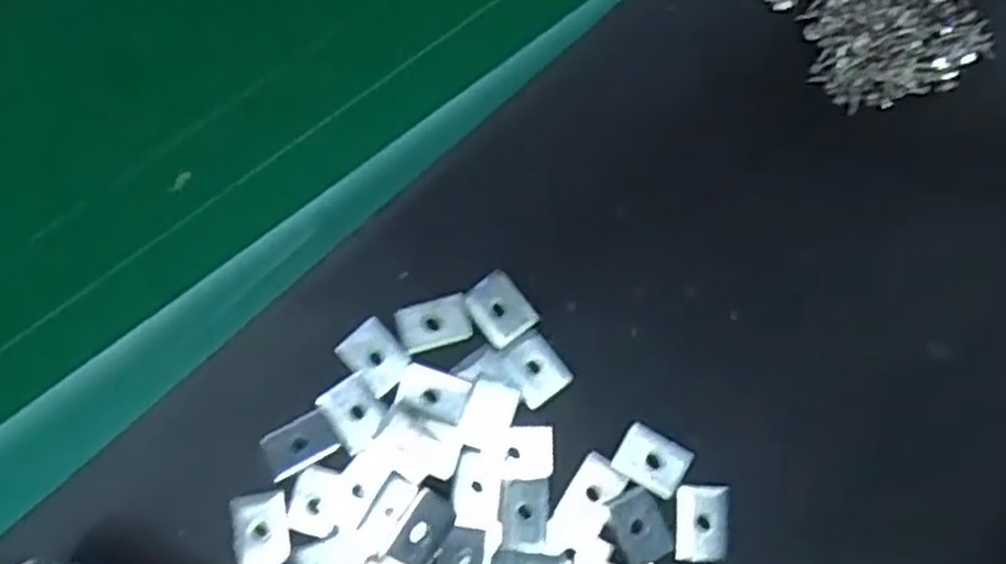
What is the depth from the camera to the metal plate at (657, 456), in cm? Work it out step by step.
Edge pixels: (621, 442), (682, 478)
Actual size across the view ≈ 2.8 cm
Size in the image = √((682 - 621)² + (478 - 442)²) = 71 px
Focal length ≈ 790 px
Distance from the camera = focal length · actual size / size in the image = 790 · 2.8 / 71 = 31.2 cm
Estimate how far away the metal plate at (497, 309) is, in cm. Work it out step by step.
Edge pixels: (479, 282), (520, 336)
Actual size across the view ≈ 2.8 cm
Size in the image = √((520 - 479)² + (336 - 282)²) = 68 px
Distance from the camera = focal length · actual size / size in the image = 790 · 2.8 / 68 = 32.5 cm
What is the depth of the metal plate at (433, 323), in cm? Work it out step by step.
Edge pixels: (398, 334), (467, 315)
Actual size across the view ≈ 3.0 cm
Size in the image = √((467 - 398)² + (334 - 315)²) = 72 px
Distance from the camera = focal length · actual size / size in the image = 790 · 3.0 / 72 = 32.9 cm
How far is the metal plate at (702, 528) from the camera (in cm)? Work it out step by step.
Edge pixels: (701, 485), (701, 562)
Actual size across the view ≈ 3.0 cm
Size in the image = 562 - 485 = 77 px
Distance from the camera = focal length · actual size / size in the image = 790 · 3.0 / 77 = 30.8 cm
